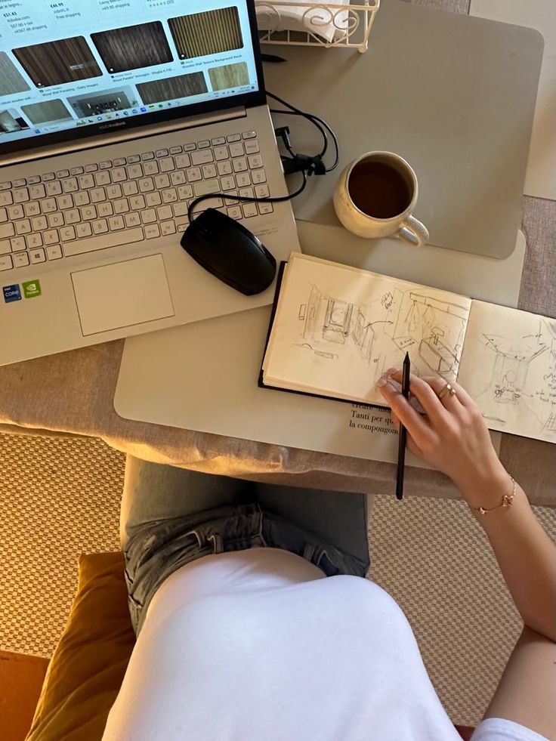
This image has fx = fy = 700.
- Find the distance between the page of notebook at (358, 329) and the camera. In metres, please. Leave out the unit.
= 0.751
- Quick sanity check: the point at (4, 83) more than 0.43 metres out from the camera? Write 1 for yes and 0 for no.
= 1
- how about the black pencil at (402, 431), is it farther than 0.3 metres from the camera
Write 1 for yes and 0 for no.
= 1
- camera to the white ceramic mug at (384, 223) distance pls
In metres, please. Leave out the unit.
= 0.717
